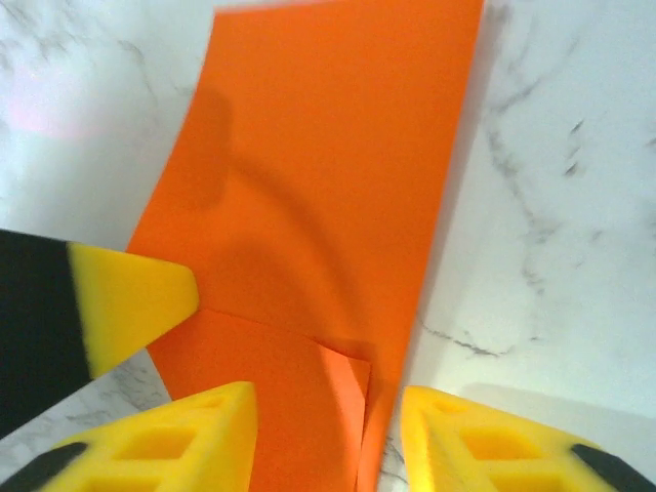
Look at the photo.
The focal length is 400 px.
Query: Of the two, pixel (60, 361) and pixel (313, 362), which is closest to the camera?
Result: pixel (60, 361)
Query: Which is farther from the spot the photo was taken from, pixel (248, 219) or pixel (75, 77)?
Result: pixel (75, 77)
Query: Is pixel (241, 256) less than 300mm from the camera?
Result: yep
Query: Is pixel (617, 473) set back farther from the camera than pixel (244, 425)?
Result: nope
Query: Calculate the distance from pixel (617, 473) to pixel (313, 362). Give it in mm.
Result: ~79mm
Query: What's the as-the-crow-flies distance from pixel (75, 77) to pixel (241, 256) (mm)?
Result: ~128mm
